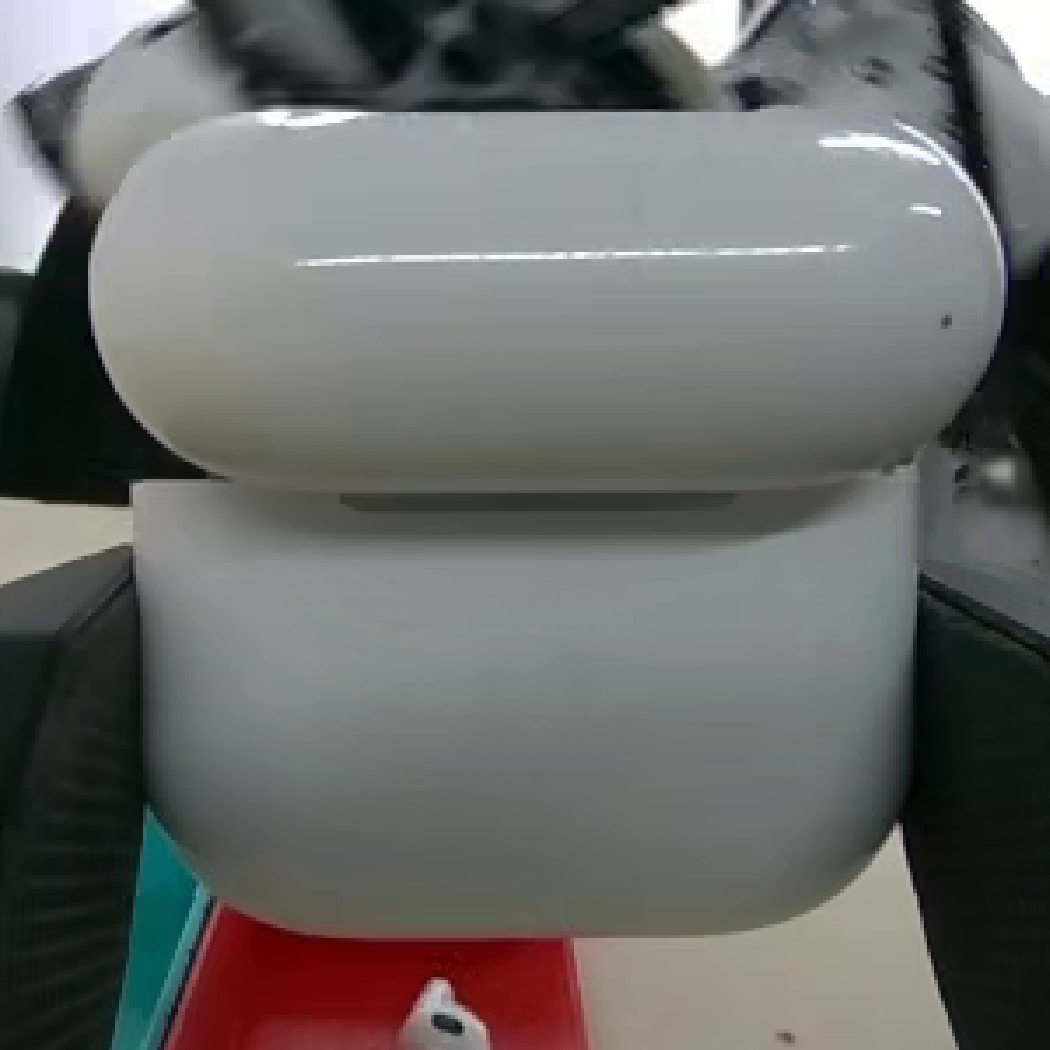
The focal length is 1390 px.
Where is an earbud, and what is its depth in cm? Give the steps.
Location: (442, 1048)
Edges: (400, 1032), (488, 1032)
Apparent size = 488 - 400 = 88 px
Actual size ≈ 1.8 cm
Depth = focal length · actual size / apparent size = 1390 · 1.8 / 88 = 28.4 cm
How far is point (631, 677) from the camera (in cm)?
8.4
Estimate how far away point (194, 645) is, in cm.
8.8
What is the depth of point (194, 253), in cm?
7.8
